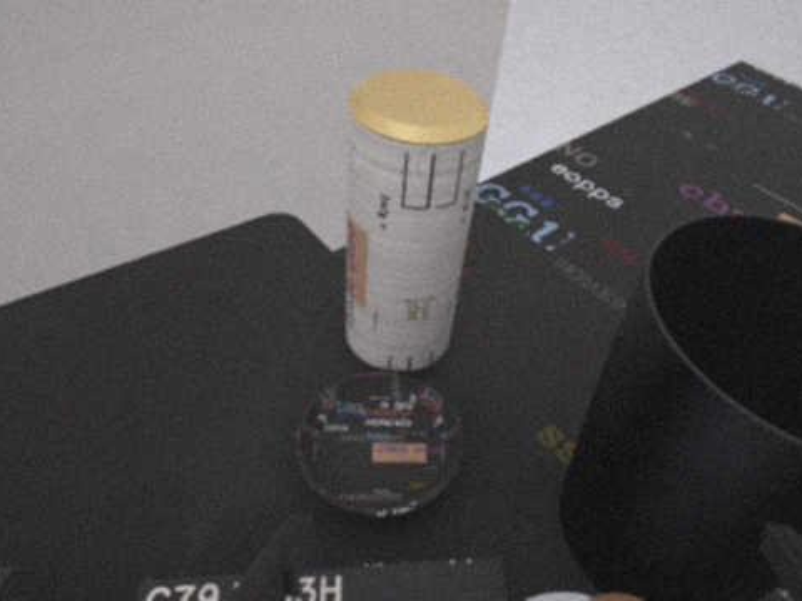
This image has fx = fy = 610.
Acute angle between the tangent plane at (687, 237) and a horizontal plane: 89 degrees
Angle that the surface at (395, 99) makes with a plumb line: 90 degrees
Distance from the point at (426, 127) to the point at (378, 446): 13.9 centimeters
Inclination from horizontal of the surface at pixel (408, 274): 90 degrees
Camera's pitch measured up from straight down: 45 degrees
